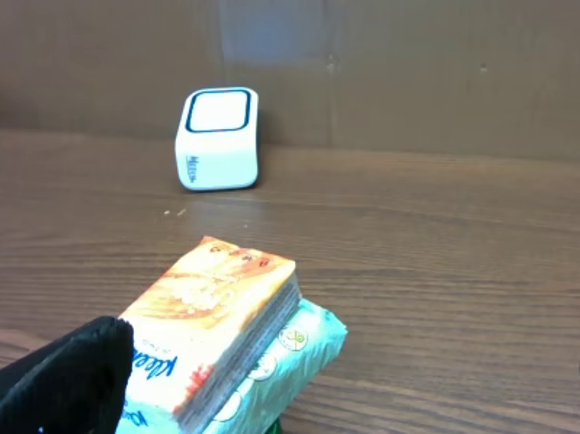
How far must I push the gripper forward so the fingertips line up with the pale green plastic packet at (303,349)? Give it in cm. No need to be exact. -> 8 cm in the pointing direction.
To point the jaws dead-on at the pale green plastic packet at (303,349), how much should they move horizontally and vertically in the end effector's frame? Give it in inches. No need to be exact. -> Shift 1 in left and 3 in down.
